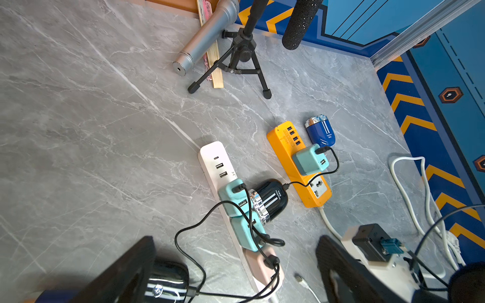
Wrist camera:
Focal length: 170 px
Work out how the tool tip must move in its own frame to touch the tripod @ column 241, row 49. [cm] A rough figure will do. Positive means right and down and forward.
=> [1, -10, 25]
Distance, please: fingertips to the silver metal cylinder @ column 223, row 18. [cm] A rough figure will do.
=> 39
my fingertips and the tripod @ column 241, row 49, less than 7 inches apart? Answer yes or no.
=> no
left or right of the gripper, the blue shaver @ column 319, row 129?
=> right
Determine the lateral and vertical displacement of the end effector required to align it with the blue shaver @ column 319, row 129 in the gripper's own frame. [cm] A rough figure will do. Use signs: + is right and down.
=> [18, 4]
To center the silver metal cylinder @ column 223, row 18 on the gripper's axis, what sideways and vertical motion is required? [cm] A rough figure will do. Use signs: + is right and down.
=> [-3, -15]
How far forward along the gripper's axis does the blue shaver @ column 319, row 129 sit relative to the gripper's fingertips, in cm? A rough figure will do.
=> 28
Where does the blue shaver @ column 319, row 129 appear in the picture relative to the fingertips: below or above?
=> above
